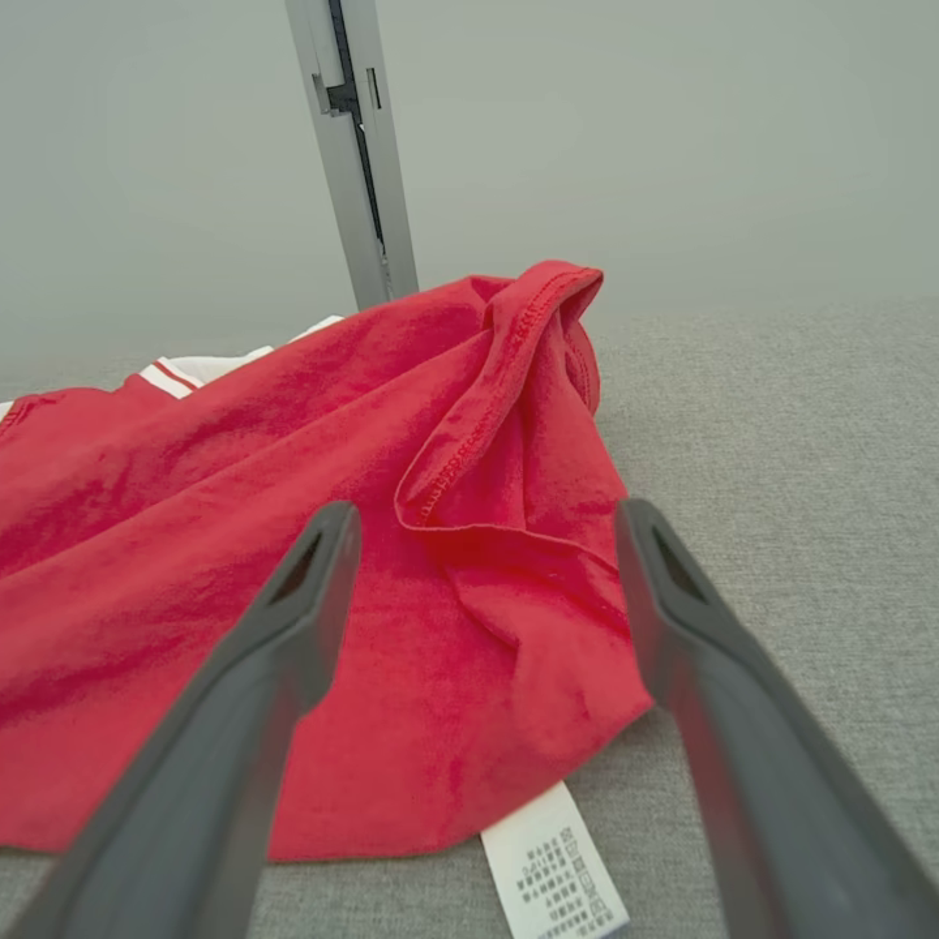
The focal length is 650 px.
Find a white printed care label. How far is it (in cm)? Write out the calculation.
Pixel: (558, 866)
Opposite edges: (499, 900), (598, 852)
Size in the image = √((598 - 499)² + (900 - 852)²) = 110 px
Real size ≈ 2.5 cm
Distance = focal length × real size / size in the image = 650 × 2.5 / 110 = 14.8 cm
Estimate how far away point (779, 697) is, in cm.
7.1
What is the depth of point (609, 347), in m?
0.363
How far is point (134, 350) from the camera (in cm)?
45.1
